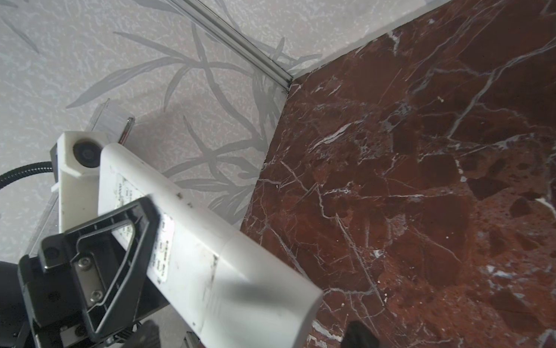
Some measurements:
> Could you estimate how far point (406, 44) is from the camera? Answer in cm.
It's 44.4 centimeters away.
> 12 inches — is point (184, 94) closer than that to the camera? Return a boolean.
false
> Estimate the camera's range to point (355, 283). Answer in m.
Somewhere near 0.341 meters.
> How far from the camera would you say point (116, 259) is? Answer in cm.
14.6 centimeters.
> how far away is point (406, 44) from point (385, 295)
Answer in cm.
It's about 36.3 centimeters.
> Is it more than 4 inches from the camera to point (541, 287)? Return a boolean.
true
